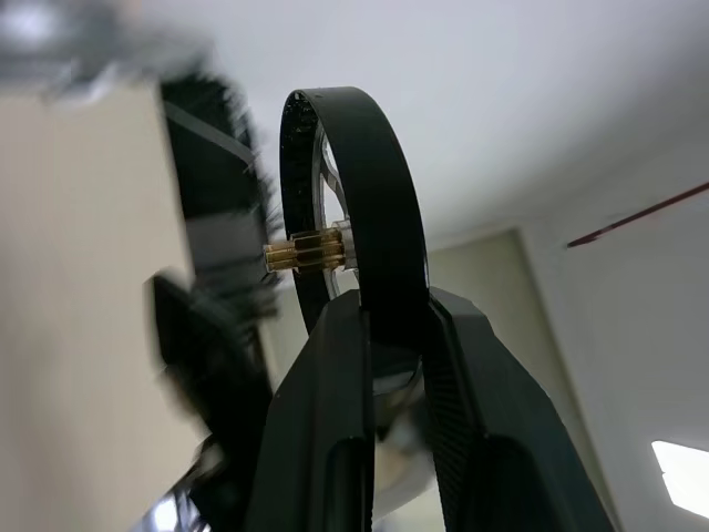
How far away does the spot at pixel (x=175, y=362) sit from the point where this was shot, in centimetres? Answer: 15.0 centimetres.
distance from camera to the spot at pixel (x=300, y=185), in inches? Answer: 6.3 inches.
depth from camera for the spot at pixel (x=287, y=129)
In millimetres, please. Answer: 141 millimetres.
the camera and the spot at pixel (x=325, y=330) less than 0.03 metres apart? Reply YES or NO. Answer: NO.
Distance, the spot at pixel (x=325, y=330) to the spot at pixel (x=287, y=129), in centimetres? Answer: 8.8 centimetres.
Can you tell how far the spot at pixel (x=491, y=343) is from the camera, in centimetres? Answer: 7.0 centimetres.
